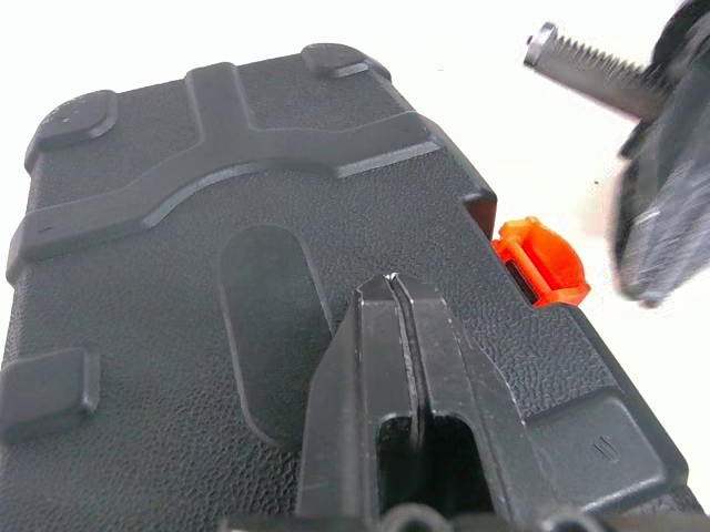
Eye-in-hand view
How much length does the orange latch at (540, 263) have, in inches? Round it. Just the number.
1

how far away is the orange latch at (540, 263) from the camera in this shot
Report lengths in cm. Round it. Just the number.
11

